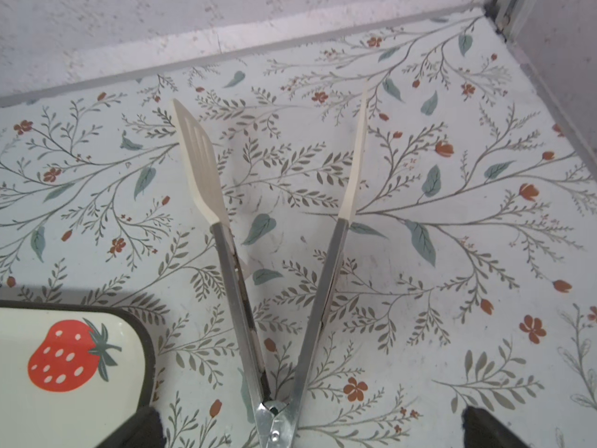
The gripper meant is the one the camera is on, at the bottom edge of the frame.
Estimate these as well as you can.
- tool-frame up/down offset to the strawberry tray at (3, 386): down: 0.087 m
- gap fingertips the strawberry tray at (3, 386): 0.247 m
